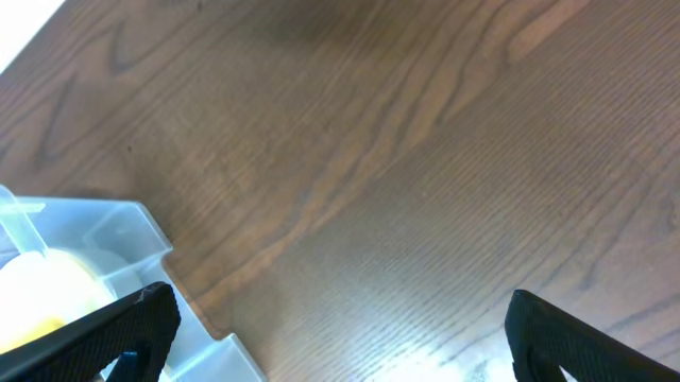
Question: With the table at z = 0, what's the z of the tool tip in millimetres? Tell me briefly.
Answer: The tips are 215 mm up.

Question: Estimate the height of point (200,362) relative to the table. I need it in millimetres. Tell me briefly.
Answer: It's 16 mm up.

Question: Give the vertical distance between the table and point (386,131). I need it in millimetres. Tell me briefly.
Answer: It's 0 mm up.

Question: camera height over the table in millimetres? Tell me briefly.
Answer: The camera is at 306 mm.

